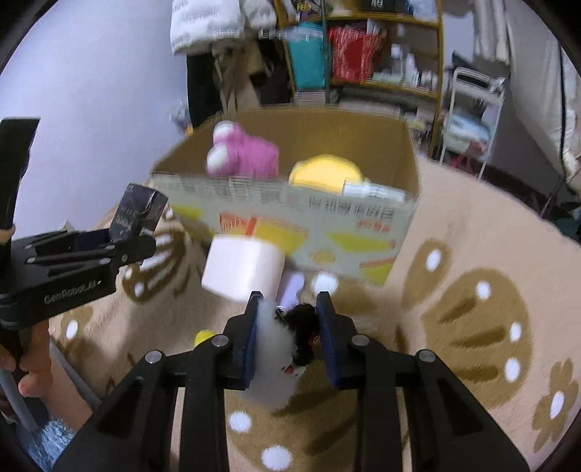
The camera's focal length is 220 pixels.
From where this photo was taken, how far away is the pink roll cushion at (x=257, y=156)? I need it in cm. 16.1 centimeters.
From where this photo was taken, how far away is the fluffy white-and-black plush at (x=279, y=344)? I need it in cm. 9.6 centimeters.
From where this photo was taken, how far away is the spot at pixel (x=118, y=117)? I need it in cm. 74.2 centimeters.
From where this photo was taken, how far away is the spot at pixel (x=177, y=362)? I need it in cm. 6.5 centimeters.
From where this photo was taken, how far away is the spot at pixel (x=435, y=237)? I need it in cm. 22.5 centimeters.
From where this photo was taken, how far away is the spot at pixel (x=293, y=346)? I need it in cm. 10.0 centimeters.
